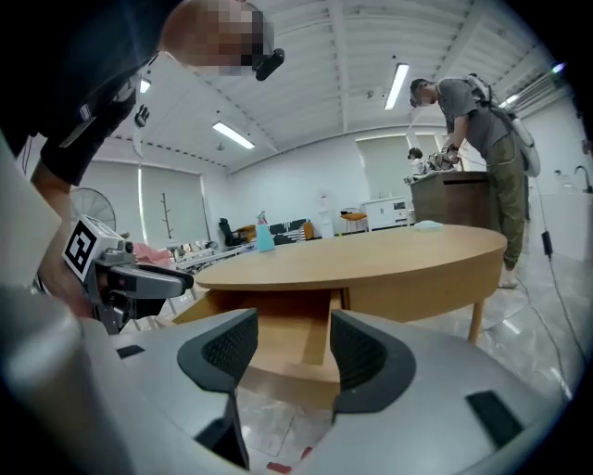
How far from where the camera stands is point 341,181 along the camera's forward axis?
3.26m

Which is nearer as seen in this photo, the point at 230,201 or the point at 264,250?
the point at 264,250

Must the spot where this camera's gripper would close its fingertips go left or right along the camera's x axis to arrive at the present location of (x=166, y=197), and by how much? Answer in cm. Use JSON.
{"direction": "left", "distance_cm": 277.8}

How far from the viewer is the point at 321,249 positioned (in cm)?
49.6

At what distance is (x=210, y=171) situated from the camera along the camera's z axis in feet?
11.02

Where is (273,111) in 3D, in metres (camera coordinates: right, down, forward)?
(-0.383, -2.461, 2.109)

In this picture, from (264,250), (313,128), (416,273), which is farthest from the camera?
(313,128)

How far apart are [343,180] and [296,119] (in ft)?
5.88

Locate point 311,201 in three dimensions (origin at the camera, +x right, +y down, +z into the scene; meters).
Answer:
(0.469, -0.994, 3.541)

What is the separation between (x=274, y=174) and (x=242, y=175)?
3.612ft

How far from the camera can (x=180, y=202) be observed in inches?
105.30

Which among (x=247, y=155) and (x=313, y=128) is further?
(x=247, y=155)

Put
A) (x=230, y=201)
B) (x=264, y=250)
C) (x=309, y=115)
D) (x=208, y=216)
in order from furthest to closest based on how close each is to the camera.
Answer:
(x=230, y=201)
(x=208, y=216)
(x=309, y=115)
(x=264, y=250)

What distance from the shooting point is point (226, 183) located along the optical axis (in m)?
3.93

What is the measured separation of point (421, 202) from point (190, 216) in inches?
161.72

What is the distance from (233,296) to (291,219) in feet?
11.30

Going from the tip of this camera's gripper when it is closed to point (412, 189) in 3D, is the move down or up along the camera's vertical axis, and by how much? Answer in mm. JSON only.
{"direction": "up", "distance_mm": 495}

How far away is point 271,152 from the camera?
3.49 metres

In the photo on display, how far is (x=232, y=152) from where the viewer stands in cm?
320.7

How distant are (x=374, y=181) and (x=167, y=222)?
15.540 feet

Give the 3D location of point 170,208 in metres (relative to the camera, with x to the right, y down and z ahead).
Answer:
(-2.718, -0.702, 2.462)

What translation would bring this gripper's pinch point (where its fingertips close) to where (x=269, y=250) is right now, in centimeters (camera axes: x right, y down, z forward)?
(-10.7, -0.6, 53.3)

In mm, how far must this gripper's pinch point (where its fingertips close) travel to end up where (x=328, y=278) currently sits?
148

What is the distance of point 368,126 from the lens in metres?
2.64

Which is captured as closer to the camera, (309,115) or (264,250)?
(264,250)

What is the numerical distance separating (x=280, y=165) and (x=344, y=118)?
2004 mm

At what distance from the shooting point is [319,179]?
3.39 meters
